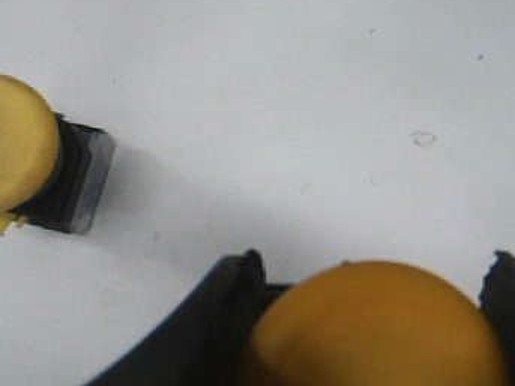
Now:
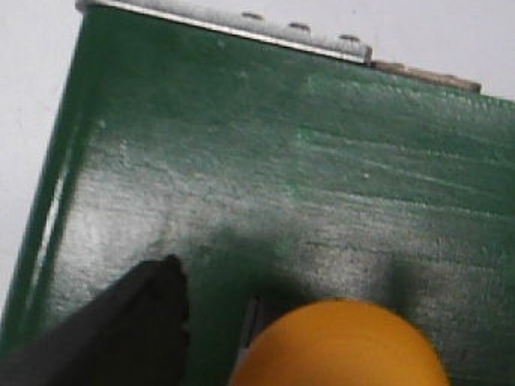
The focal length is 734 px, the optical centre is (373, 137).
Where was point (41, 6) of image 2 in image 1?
hidden
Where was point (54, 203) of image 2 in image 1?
out of view
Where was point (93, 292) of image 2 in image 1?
out of view
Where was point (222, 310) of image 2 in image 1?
out of view
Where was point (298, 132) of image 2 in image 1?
out of view
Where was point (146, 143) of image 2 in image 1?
out of view
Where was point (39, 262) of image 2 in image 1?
out of view
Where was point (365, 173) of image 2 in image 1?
out of view
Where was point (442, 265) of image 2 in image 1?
out of view
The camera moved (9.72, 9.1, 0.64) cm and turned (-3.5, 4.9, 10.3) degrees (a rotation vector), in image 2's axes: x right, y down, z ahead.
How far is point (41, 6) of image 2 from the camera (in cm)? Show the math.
In image 1: hidden, so can't triangulate
Depth: about 26.4 cm
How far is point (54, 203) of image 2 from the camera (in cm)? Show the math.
In image 1: out of view, so can't triangulate
Depth: about 19.1 cm
